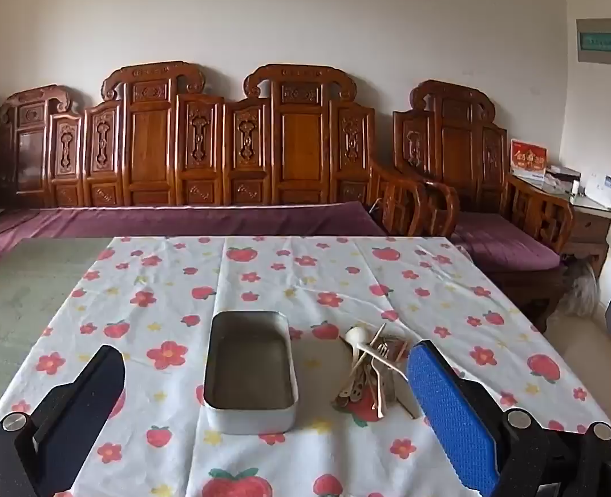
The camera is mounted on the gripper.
Measured from the camera, the carved wooden sofa located at (210, 145) is 4.9 feet away.
The flowered tablecloth located at (267, 488) lies at roughly 1.1 feet from the camera.
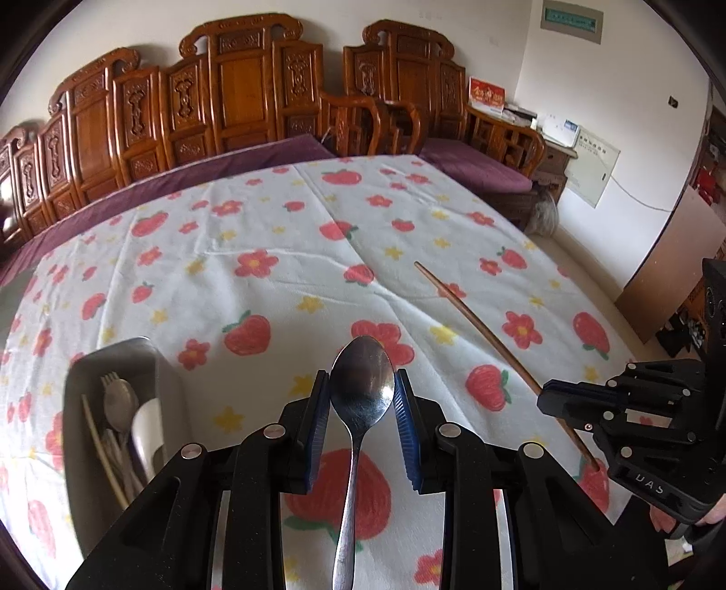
Measured from the camera, the white cloth located at (281, 282) is 1.0 feet away.
The metal spoon located at (361, 386) lies at roughly 0.4 feet from the camera.
